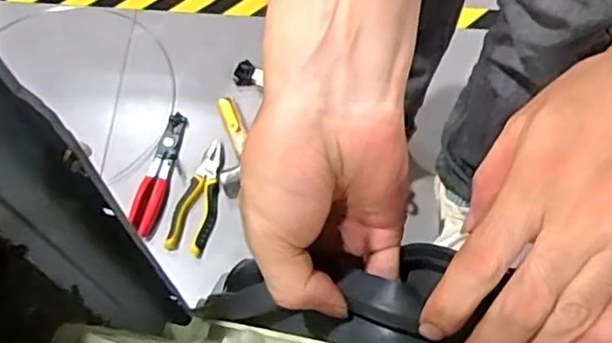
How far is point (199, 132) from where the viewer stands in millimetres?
1043

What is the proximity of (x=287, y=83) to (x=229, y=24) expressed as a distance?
924 mm

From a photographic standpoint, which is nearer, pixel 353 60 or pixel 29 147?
pixel 353 60

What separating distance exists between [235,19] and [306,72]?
93.5 centimetres

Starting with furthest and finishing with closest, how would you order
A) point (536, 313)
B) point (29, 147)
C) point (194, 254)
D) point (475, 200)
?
point (194, 254) > point (29, 147) > point (475, 200) > point (536, 313)

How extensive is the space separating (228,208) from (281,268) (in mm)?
732

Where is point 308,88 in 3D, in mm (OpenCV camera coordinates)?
(1, -34, 249)

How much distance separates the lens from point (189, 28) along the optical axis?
1.146 meters

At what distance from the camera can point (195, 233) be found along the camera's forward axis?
96.3 centimetres

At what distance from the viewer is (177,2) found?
1.165 meters

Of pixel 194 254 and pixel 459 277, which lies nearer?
pixel 459 277

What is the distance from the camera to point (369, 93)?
0.253 m

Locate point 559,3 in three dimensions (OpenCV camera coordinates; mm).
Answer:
(236, -156, 572)

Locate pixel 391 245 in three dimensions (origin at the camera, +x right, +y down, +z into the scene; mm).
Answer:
(40, 35, 291)

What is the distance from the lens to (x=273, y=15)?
0.856ft

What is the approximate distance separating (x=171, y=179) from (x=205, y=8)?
14.08 inches

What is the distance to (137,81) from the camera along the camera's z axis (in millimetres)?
1085

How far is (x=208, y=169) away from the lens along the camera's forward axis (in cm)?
101.0

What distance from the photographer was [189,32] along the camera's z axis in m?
1.142

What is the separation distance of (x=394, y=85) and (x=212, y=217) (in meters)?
0.752

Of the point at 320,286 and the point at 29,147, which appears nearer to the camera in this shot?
the point at 320,286

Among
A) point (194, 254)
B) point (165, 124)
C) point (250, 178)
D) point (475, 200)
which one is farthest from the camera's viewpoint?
point (165, 124)

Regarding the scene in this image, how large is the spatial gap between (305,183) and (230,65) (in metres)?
0.873
